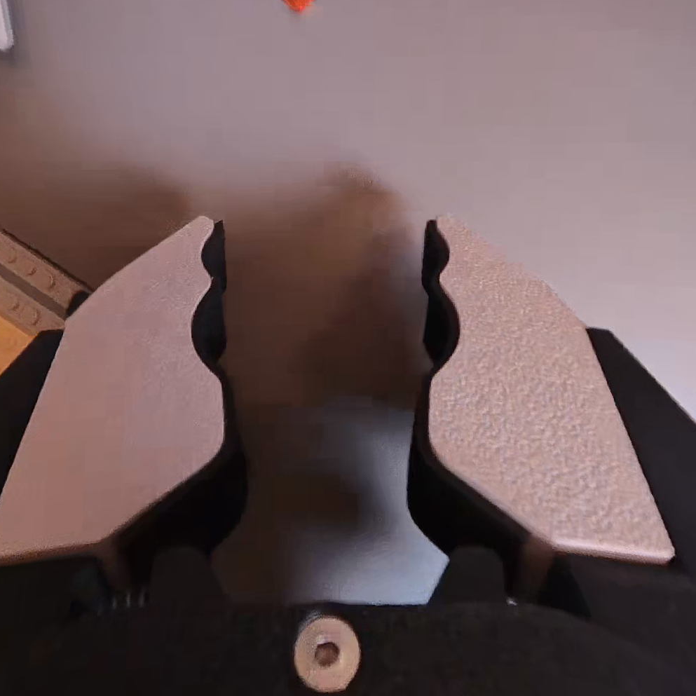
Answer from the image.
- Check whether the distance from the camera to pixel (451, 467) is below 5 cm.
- Nope
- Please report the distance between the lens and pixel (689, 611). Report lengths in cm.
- Its depth is about 6.3 cm.
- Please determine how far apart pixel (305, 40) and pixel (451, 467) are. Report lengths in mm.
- Best guess: 143 mm.
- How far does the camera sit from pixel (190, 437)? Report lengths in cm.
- 7.6 cm.
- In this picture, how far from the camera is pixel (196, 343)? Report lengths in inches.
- The camera is 3.6 in from pixel (196, 343).
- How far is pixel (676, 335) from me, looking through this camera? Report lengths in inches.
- It's 6.0 in away.
